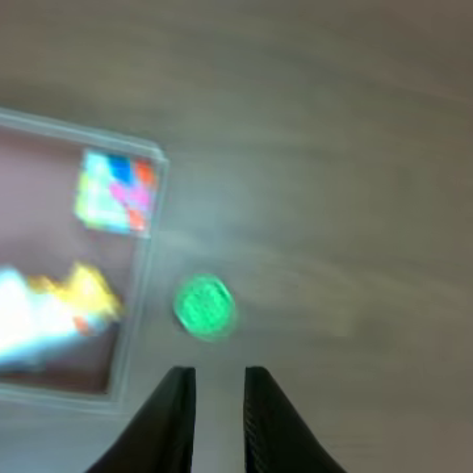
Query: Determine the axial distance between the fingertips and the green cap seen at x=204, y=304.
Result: 0.253 meters
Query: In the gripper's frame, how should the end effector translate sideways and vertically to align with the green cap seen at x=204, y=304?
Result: 0.007 meters left, then 0.146 meters down
